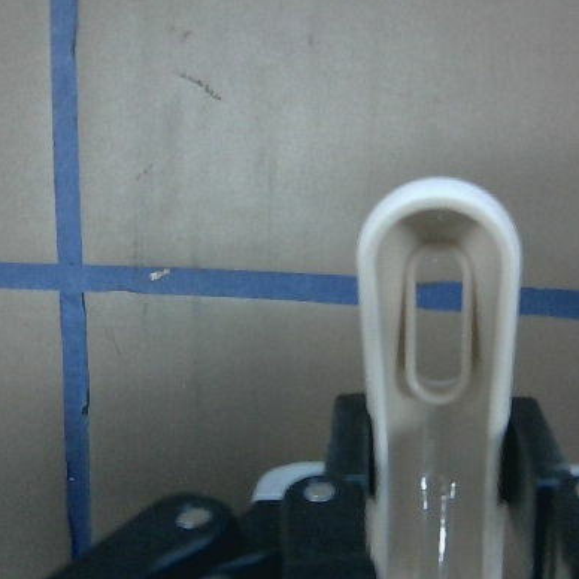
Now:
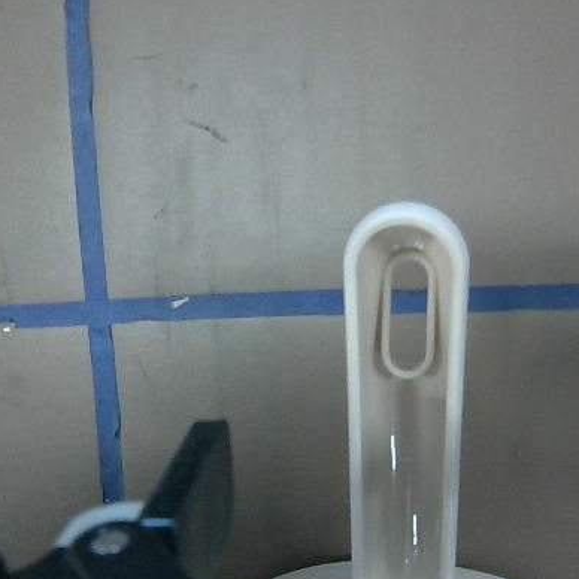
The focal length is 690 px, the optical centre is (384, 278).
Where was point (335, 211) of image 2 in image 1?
[335, 187]
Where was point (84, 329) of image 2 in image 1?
[55, 294]
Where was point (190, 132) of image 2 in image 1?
[181, 84]
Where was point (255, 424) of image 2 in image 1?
[233, 415]
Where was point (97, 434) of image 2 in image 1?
[64, 410]
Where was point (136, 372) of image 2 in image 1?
[108, 346]
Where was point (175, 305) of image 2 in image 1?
[154, 277]
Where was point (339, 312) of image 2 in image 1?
[332, 301]
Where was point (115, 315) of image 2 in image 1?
[89, 282]
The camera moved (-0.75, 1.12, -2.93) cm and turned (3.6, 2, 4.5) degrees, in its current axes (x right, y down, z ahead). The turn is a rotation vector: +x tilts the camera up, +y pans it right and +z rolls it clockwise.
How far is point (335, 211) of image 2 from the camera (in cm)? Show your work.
In image 1: (335, 187)
Lens distortion: small
Without the rotation = (335, 187) rotated by (-3.6, -2, -4.5) degrees = (306, 236)
Shift in x = 306 - 335 = -29 px
Pixels from centre = 306 - 384 = -78 px
Depth = (focal length × move right - pixels from centre × move ahead) / shift = (690 × (-0.75) - (-78) × (-2.93)) / (-29) = (-517.5 - 228.54) / (-29) = -746.04 / (-29) = 25.7 cm
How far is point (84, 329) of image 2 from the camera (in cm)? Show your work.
In image 1: (55, 294)
Lens distortion: small
Without the rotation = (55, 294) rotated by (-3.6, -2, -4.5) degrees = (27, 365)
Shift in x = 27 - 84 = -57 px
Pixels from centre = 27 - 384 = -357 px
Depth = (focal length × move right - pixels from centre × move ahead) / shift = (690 × (-0.75) - (-357) × (-2.93)) / (-57) = (-517.5 - 1046.01) / (-57) = -1563.51 / (-57) = 27.4 cm
